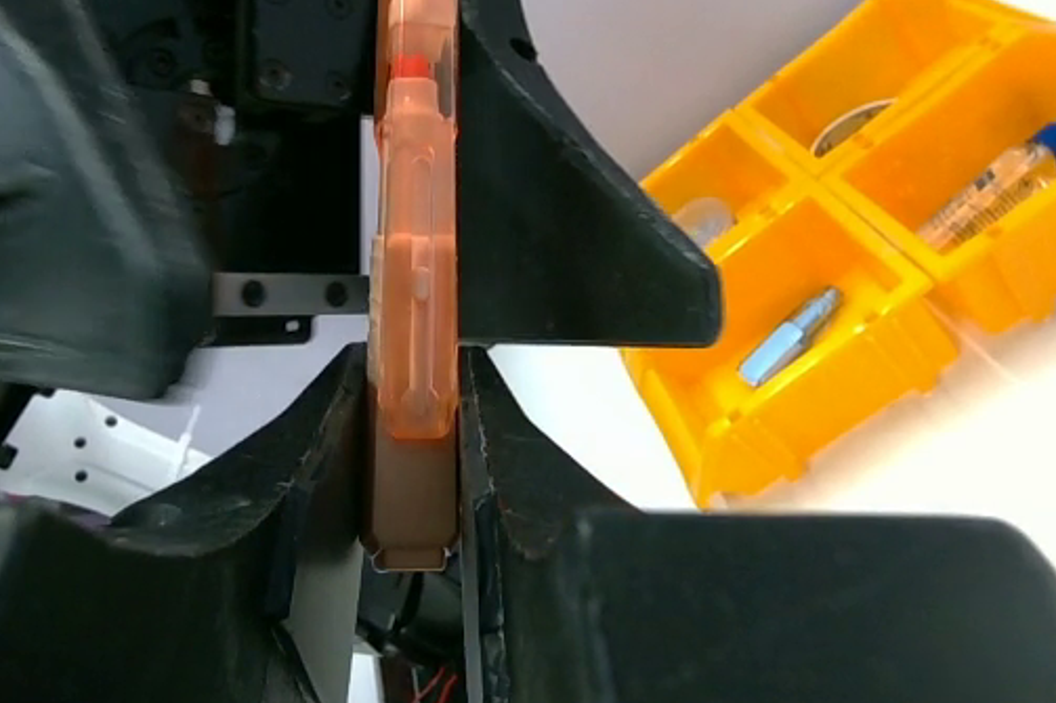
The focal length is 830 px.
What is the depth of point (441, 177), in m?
0.125
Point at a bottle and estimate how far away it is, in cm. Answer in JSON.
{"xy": [1012, 181], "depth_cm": 47.8}
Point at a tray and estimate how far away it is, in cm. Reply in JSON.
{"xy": [870, 370], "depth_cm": 44.9}
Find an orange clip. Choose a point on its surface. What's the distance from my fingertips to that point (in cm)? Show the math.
Where the fingertips would meet: pixel (414, 364), depth ≈ 14.9 cm
Orange clip: pixel (412, 202), depth ≈ 12.3 cm
Forward = object depth - fingertip depth = 12.3 - 14.9 = -2.6 cm
Right of the fingertips ≈ 0.1 cm
Down from the fingertips ≈ -2.7 cm
Distance = √(forward² + right² + down²) = √((-2.6)² + 0.1² + (-2.7)²) = 3.7 cm
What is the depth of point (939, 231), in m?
0.488
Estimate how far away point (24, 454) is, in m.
0.464
